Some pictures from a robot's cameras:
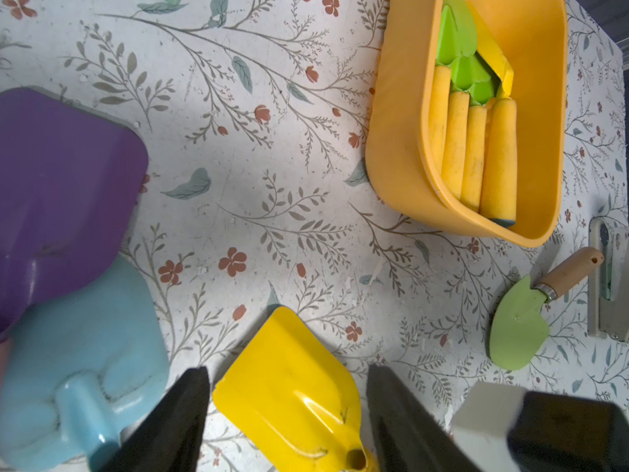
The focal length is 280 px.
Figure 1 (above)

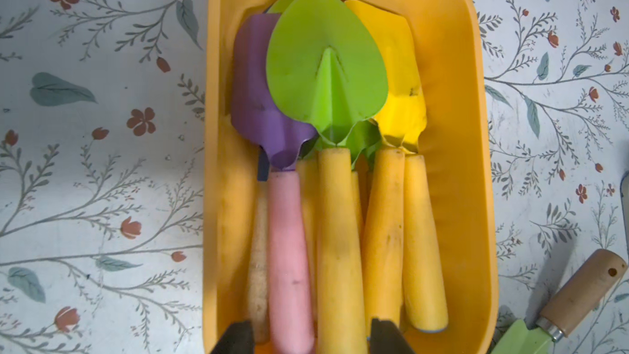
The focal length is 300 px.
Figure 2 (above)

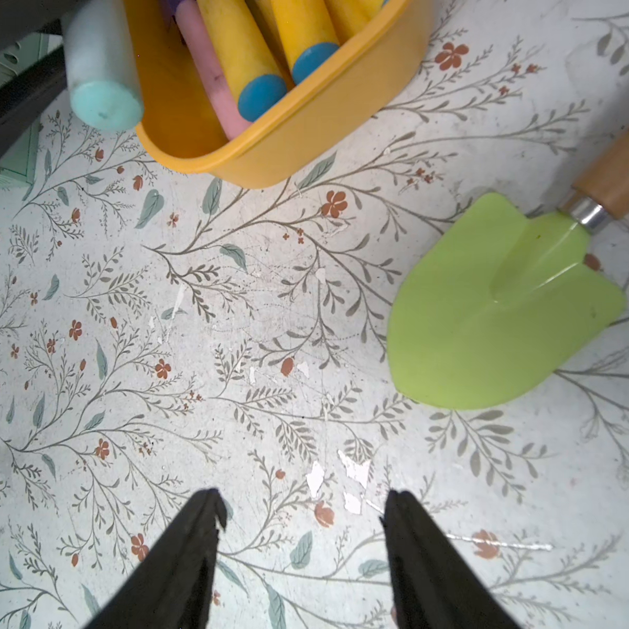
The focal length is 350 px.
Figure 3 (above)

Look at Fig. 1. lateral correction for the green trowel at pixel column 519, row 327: right
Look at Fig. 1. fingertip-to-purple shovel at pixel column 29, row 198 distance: 12.3 cm
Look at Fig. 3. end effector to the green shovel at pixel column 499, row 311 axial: 8.6 cm
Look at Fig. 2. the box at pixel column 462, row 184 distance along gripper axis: 10.4 cm
